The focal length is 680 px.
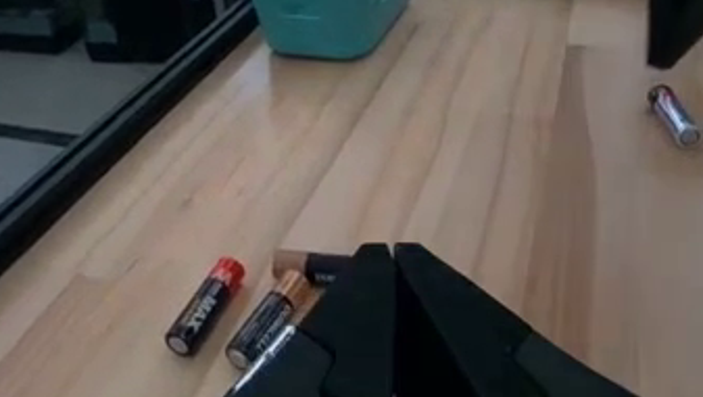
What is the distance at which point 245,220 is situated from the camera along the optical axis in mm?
355

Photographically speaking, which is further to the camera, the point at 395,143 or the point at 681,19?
the point at 395,143

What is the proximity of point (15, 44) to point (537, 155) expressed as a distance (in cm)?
280.7

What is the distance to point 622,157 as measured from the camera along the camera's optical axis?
373mm

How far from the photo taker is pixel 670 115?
386mm

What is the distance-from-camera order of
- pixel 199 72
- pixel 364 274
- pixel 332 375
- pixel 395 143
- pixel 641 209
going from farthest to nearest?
pixel 199 72
pixel 395 143
pixel 641 209
pixel 364 274
pixel 332 375

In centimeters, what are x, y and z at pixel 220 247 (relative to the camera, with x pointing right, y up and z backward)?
(-6.6, -2.4, -33.9)

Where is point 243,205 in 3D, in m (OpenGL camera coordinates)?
(-0.059, -0.004, -0.365)

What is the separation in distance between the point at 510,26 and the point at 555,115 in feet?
0.446

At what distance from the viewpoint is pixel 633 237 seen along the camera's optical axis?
0.322m

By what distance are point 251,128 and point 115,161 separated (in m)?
0.086

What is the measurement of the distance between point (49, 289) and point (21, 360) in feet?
0.144

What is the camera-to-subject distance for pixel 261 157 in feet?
1.318

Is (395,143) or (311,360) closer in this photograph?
(311,360)

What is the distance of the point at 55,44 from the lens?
262.4 cm

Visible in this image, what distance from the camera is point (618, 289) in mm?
298

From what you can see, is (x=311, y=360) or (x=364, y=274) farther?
(x=364, y=274)

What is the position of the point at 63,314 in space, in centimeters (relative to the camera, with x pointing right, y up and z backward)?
(-13.3, -5.3, -30.9)

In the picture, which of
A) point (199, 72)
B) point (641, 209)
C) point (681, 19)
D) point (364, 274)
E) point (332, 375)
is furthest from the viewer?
point (199, 72)

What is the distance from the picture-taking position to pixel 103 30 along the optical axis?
8.217 ft

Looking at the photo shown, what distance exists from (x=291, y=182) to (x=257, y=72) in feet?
0.478

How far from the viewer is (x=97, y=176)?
0.395 m
